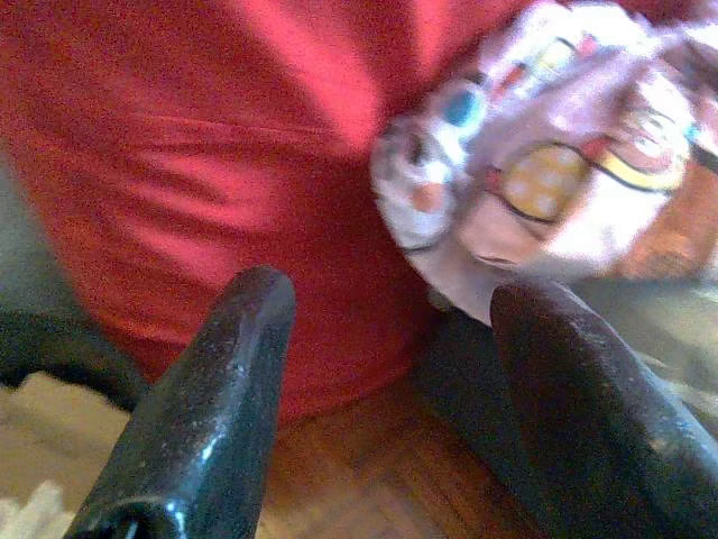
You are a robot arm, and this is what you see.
Input: Depth estimate for the red pillow at x=169, y=170, please.
A. 26 cm B. 12 cm
Output: A.
Input: Can you see whether pixel x=66, y=181 or pixel x=324, y=505 is farther from the camera?
A. pixel x=324, y=505 B. pixel x=66, y=181
Output: A.
Input: Estimate depth: pixel x=185, y=293.
A. 34 cm B. 69 cm
Output: A.
Input: Estimate depth: pixel x=571, y=279.
A. 17 cm B. 105 cm C. 31 cm D. 57 cm
Output: C.
Input: Distance of pixel x=324, y=505 relative to pixel x=210, y=445?
A. 60 cm B. 110 cm
Output: A.
Input: From the camera's point of view, is pixel x=48, y=110 or pixel x=210, y=445 farther away?
A. pixel x=48, y=110 B. pixel x=210, y=445
Output: A.
Input: Find the depth of pixel x=190, y=87.
A. 3 cm B. 11 cm C. 22 cm D. 6 cm
Output: C.
Input: What distance is there between the red pillow at x=169, y=170 and pixel x=571, y=279?
A. 13 cm B. 27 cm
Output: B.
